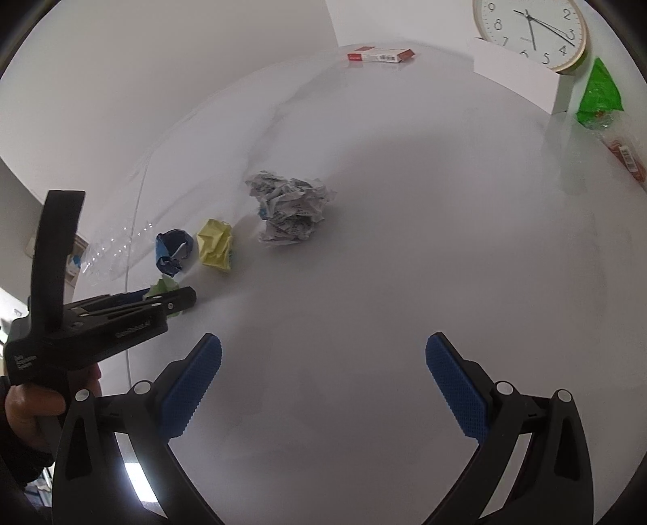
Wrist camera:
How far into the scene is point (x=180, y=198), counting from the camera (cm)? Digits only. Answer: 30.6
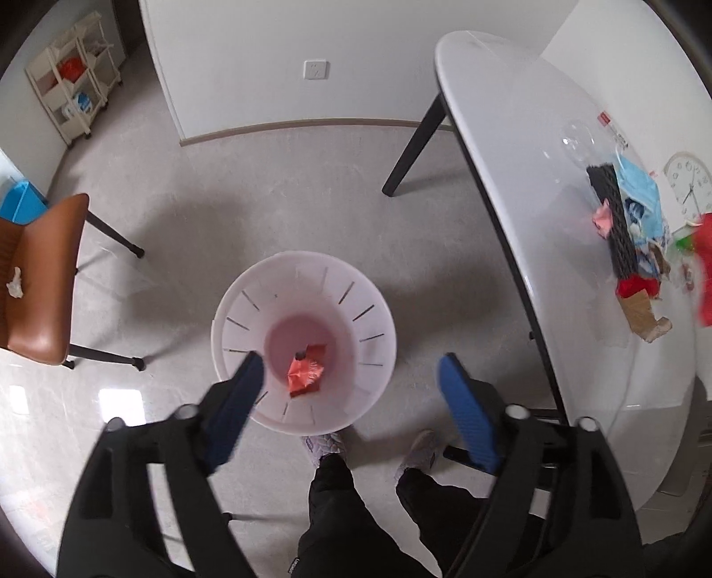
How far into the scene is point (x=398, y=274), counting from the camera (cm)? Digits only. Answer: 99.1
